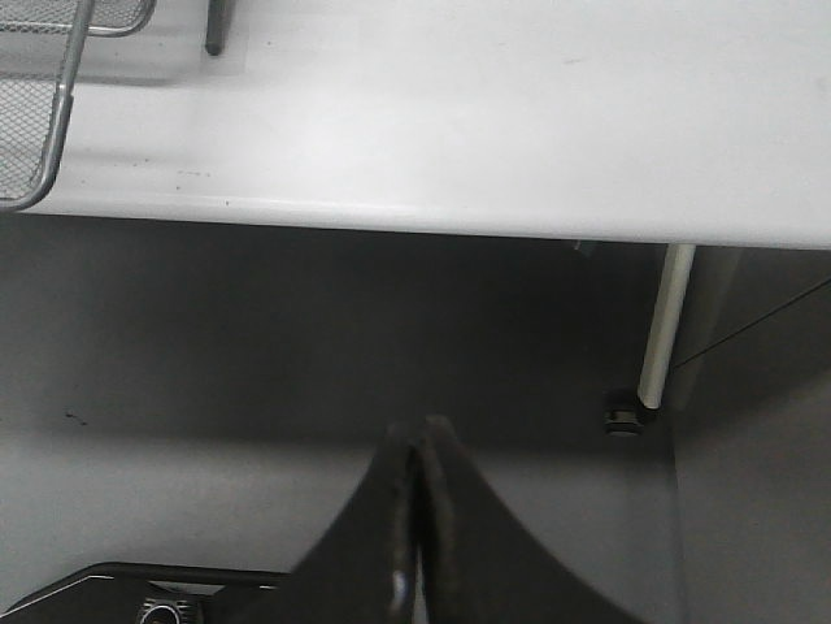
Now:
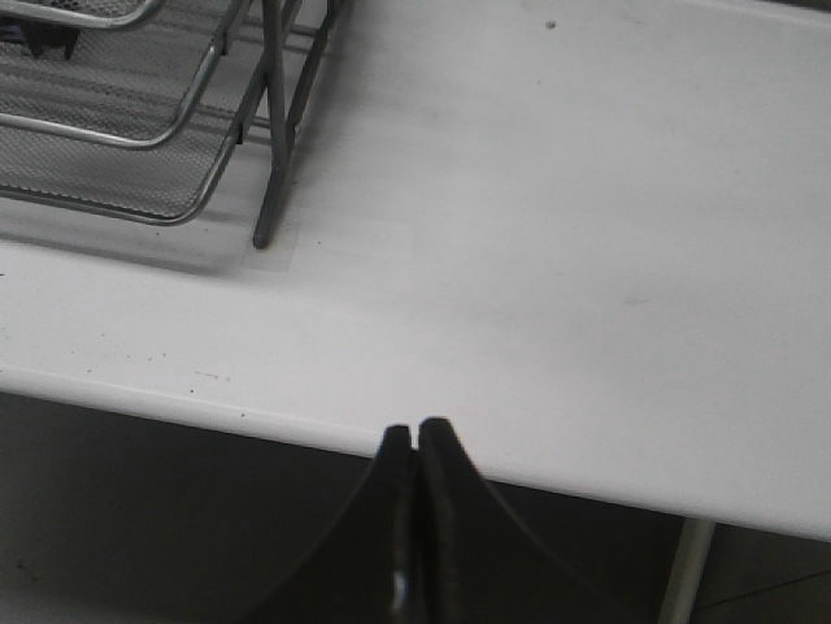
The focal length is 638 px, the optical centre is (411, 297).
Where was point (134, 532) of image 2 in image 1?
[163, 379]
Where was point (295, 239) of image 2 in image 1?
[246, 42]
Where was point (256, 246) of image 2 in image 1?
[210, 53]
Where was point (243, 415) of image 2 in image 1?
[228, 204]
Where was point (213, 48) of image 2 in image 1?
out of view
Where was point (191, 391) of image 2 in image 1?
[178, 189]
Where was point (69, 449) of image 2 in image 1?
[86, 316]
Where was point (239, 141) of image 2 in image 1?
out of view
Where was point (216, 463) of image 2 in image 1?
[225, 311]
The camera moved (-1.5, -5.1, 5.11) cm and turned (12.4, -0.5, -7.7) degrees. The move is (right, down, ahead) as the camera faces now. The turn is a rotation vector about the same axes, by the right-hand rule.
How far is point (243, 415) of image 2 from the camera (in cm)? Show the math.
In image 1: (228, 204)
Lens distortion: small
Corrected for the turn = (228, 204) rotated by (-12.4, 0.5, 7.7) degrees = (241, 319)
Disparity in y = 319 - 415 = -96 px
Pixels from centre = 319 - 297 = 22 px
Depth = (focal length · move down - pixels from centre · move ahead) / disparity = (638 · (-5.1) - 22 · 5.11) / (-96) = (-3253.8 - 112.42) / (-96) = -3366.22 / (-96) = 35.1 cm
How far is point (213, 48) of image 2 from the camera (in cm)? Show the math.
In image 1: out of view, so can't triangulate
Depth by eye ≈ 31.0 cm
